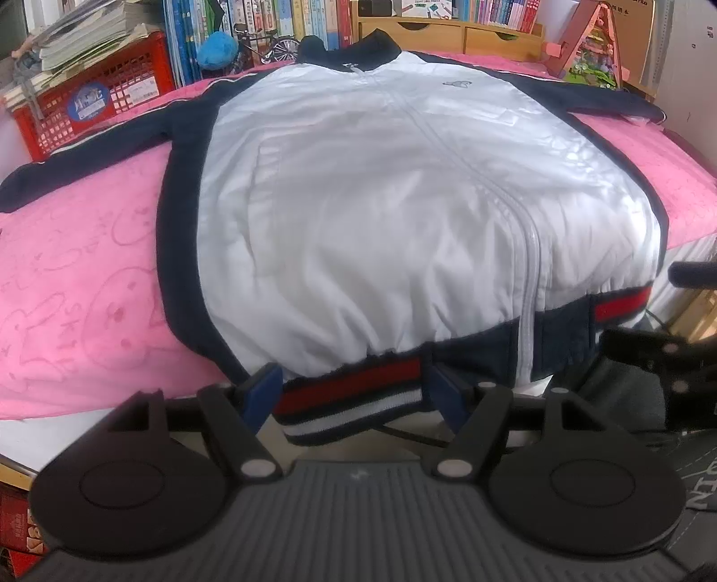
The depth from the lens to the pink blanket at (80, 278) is 17.8cm.
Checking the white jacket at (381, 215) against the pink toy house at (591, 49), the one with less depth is the white jacket.
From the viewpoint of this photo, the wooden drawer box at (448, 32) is 53.8cm away.
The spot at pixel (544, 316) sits 18.7cm from the camera.
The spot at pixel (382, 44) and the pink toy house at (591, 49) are 47.4cm apart.
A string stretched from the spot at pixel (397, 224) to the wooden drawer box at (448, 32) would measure 66.2cm.
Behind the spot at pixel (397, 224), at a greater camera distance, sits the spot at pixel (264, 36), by 32.3cm.
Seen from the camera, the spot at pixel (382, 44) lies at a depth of 45.5cm.
